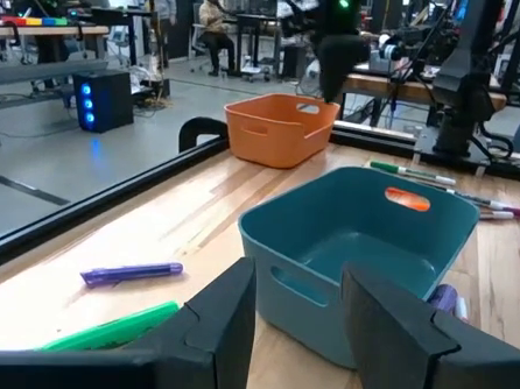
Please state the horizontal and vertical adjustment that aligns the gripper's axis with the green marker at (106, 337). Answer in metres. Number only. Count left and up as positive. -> (0.129, -0.121)
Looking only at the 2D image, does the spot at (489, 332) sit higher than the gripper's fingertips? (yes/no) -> No
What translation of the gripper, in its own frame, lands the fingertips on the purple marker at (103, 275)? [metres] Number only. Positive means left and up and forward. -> (0.159, -0.111, 0.198)
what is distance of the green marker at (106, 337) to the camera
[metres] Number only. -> 0.270
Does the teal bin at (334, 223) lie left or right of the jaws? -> right
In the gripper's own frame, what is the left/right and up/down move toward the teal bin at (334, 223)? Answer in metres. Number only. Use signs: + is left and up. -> (-0.060, -0.099)
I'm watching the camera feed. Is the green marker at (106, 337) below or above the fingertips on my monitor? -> Below
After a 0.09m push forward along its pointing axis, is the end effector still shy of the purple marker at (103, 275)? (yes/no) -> Yes
